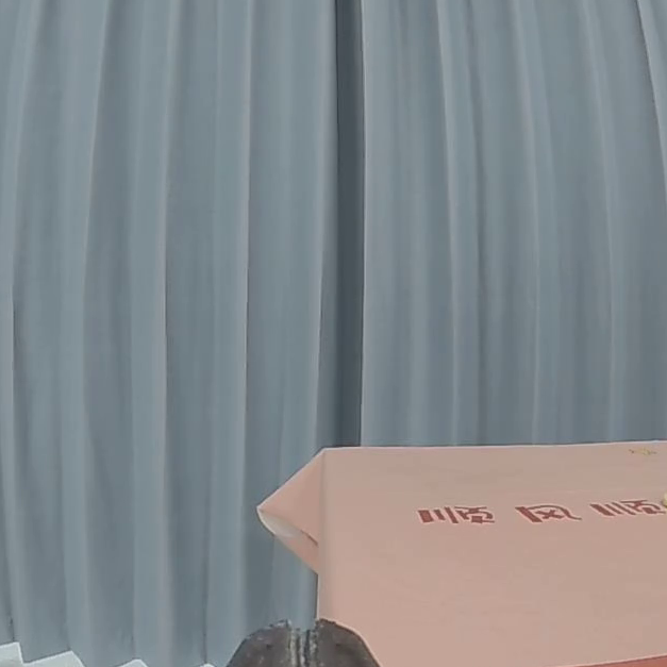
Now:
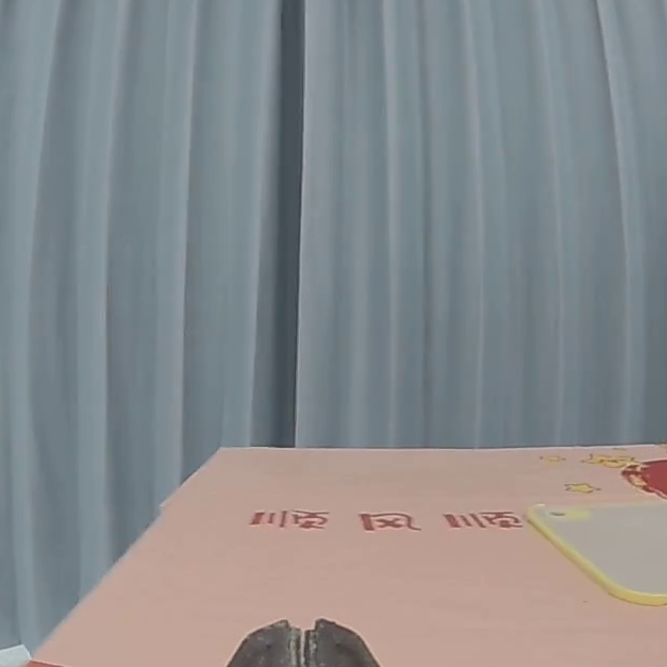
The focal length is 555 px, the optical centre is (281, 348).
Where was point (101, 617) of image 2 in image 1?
[363, 622]
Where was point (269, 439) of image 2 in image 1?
[337, 439]
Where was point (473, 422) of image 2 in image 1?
[530, 419]
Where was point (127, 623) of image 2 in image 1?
[395, 625]
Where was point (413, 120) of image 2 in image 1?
[468, 123]
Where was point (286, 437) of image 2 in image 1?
[351, 436]
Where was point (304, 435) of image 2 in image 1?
[370, 434]
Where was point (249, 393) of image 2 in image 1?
[313, 393]
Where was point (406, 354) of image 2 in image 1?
[465, 353]
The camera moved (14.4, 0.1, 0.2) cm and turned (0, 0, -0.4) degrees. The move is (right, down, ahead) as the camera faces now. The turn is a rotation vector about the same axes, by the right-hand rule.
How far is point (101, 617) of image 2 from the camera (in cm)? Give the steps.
In image 1: (363, 622)
Lens distortion: too large to triangulate
Depth ≈ 28.2 cm
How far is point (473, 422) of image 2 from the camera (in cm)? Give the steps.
In image 1: (530, 419)
Lens distortion: too large to triangulate
Depth ≈ 124.5 cm
